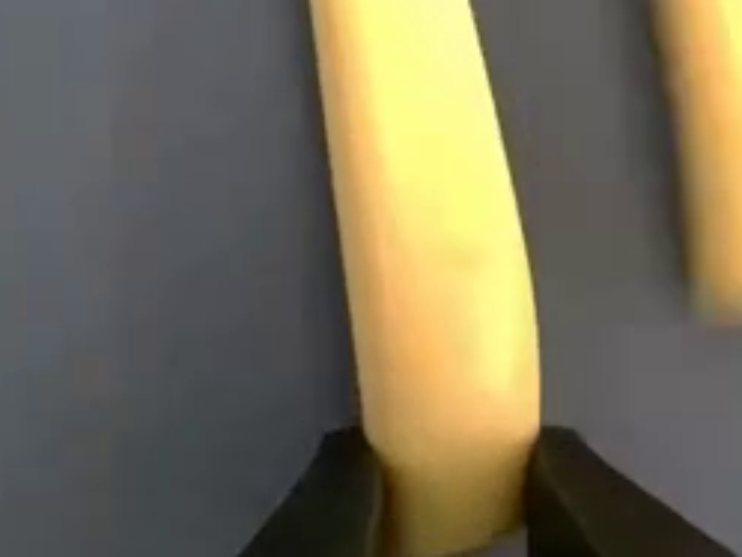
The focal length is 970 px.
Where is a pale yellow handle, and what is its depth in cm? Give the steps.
Location: (418, 159)
Endpoints: (335, 182), (503, 160)
Apparent size = √((503 - 335)² + (182 - 160)²) = 169 px
Actual size ≈ 1.7 cm
Depth = focal length × actual size / apparent size = 970 × 1.7 / 169 = 9.8 cm
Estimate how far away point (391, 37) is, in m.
0.10
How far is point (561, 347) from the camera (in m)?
0.10
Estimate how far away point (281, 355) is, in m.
0.10
